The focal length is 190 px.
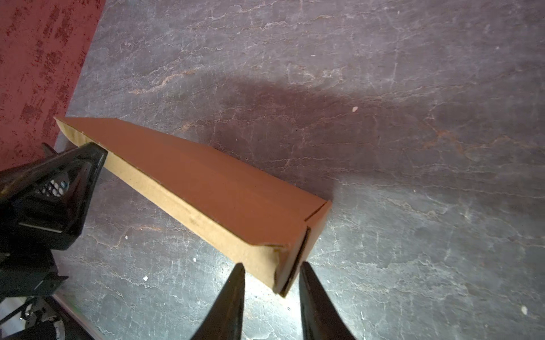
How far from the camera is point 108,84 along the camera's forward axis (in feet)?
1.436

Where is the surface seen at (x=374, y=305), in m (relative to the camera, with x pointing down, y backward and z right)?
(0.142, -0.206, 0.113)

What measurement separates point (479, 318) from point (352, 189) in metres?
0.152

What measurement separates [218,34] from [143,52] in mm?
191

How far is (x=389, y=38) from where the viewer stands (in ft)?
0.804

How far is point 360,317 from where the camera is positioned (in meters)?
0.208

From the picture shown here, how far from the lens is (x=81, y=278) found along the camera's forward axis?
0.364 metres

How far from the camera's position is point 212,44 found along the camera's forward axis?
0.348 metres

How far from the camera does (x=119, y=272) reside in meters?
0.335

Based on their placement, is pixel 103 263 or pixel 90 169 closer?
pixel 90 169

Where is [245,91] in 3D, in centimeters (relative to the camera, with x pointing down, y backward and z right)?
(-11.0, -30.8, -3.9)

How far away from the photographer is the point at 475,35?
214 mm

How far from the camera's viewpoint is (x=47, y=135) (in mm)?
506

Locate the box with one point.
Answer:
(206, 188)

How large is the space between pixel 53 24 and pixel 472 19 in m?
0.825

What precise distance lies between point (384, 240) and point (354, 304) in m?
0.074

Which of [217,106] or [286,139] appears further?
[217,106]

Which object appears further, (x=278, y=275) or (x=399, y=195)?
(x=399, y=195)
